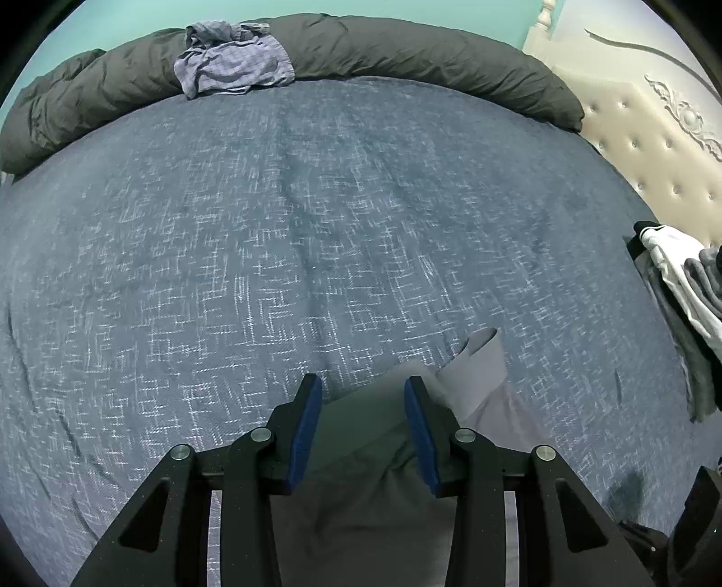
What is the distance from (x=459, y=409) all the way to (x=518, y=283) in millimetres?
133

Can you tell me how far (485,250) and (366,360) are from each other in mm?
151

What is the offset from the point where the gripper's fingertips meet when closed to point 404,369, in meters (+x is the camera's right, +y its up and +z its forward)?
(0.025, -0.001, 0.030)

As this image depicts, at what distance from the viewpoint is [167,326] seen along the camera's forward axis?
0.481 feet

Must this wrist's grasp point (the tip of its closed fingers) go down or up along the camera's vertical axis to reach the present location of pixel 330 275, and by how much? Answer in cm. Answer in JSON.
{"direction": "up", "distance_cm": 5.7}

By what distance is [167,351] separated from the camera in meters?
0.139

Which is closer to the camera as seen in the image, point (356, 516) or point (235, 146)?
point (356, 516)

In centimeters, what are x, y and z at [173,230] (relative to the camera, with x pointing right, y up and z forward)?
(-15.5, 6.4, 18.4)

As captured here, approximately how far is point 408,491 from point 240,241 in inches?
7.76

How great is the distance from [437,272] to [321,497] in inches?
6.66

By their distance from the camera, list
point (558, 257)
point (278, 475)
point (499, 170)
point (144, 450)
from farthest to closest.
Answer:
point (499, 170)
point (558, 257)
point (144, 450)
point (278, 475)

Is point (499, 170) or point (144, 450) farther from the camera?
point (499, 170)

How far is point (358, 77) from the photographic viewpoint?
43.3 centimetres

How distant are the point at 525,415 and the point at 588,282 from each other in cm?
20.4

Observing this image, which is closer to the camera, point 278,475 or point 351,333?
point 278,475

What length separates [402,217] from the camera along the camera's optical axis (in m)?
0.229

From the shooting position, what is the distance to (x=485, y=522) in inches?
1.68

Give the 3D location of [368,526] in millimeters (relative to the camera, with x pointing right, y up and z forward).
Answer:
(3, -112, 112)

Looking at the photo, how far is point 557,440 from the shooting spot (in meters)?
0.153

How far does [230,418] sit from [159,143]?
36.4 cm

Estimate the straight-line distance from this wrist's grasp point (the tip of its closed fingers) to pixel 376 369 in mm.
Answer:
30

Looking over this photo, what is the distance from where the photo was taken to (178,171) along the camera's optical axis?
0.221 metres

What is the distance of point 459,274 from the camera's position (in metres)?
0.207

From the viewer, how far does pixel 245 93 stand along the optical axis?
349mm

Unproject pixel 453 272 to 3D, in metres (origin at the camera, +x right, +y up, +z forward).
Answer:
(0.071, 0.029, 0.207)

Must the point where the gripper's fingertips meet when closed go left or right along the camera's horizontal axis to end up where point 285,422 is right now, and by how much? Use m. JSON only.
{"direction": "left", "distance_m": 0.025}

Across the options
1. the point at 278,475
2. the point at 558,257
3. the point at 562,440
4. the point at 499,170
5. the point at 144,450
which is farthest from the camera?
the point at 499,170
